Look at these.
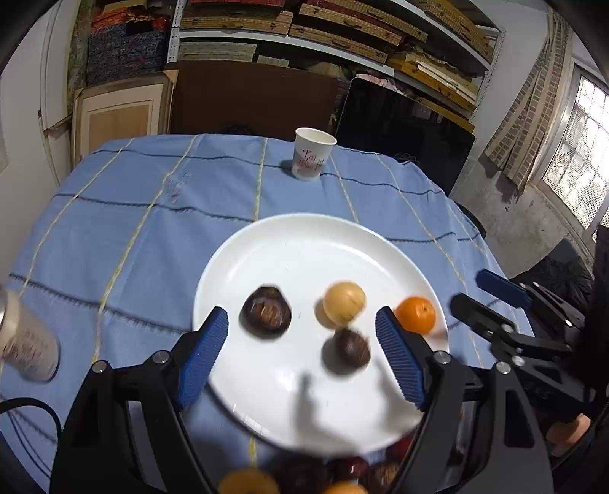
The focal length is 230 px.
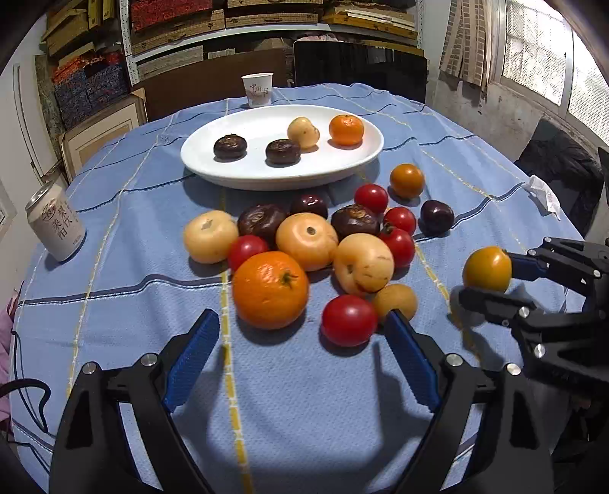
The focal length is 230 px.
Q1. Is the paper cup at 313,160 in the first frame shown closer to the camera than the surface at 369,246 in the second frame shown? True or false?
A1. false

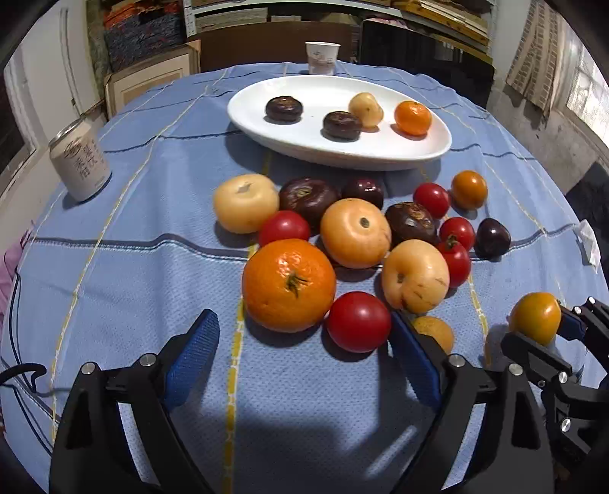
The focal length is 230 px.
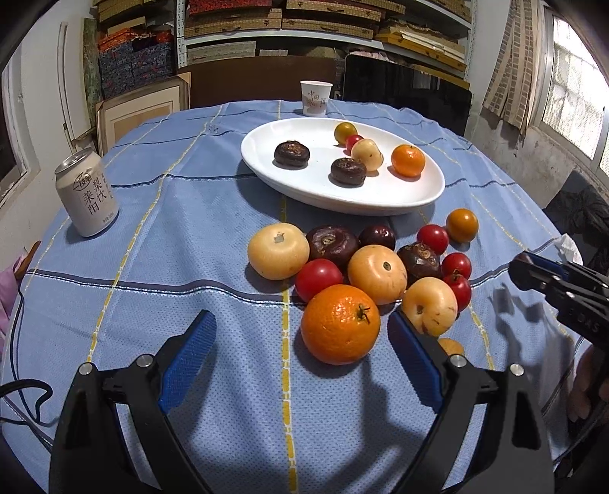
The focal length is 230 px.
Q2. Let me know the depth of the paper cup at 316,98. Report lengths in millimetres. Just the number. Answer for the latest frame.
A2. 436

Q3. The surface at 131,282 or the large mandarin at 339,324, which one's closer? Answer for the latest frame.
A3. large mandarin at 339,324

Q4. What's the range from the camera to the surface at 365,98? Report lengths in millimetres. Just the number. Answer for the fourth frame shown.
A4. 1099

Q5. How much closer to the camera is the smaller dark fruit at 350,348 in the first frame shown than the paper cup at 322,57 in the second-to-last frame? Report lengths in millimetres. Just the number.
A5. 179

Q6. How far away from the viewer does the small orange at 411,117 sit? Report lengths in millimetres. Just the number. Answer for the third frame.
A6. 213

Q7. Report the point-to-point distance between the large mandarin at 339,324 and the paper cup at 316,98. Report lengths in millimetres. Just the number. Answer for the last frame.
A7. 494

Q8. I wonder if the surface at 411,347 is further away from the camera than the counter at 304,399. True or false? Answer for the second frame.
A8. false

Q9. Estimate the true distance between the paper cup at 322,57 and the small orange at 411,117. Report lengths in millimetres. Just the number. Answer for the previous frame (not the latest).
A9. 302

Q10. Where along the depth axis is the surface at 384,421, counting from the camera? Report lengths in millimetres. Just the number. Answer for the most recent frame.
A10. 103

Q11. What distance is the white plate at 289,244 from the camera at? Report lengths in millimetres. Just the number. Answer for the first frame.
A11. 265

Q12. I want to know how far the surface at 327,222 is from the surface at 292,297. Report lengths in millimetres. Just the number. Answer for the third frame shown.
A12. 53

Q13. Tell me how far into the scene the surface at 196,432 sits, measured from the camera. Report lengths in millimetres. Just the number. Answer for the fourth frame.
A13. 92

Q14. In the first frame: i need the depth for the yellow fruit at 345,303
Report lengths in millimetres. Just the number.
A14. 206

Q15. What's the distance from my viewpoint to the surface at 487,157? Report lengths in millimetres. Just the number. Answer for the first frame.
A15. 1145

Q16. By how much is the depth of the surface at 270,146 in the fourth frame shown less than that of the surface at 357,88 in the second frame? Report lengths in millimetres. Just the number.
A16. 308

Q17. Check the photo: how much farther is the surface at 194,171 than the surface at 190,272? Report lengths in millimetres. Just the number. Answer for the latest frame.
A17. 109

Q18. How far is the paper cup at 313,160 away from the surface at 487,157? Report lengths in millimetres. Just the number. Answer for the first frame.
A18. 1565

